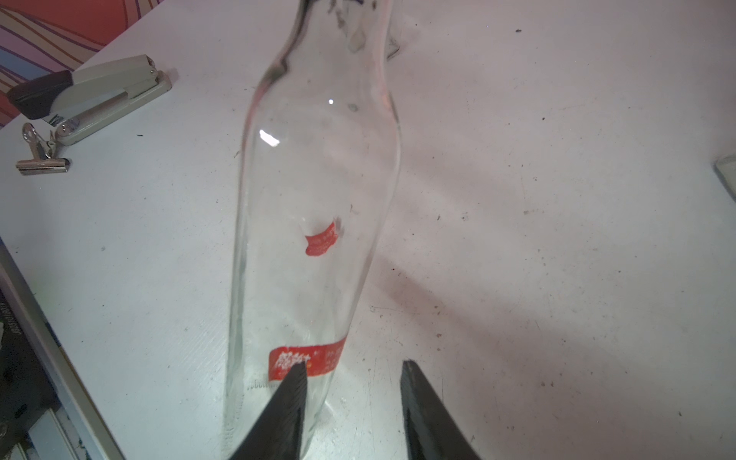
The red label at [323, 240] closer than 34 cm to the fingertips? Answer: Yes.
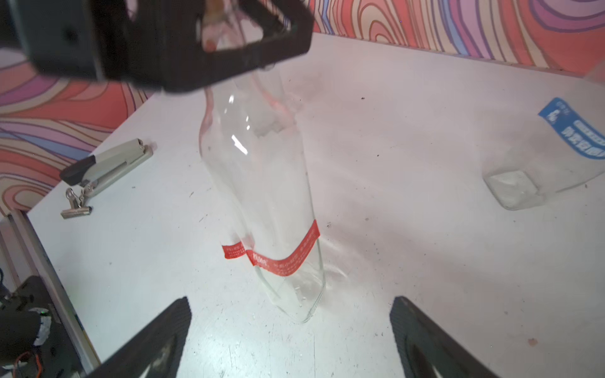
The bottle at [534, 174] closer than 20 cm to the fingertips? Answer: No.
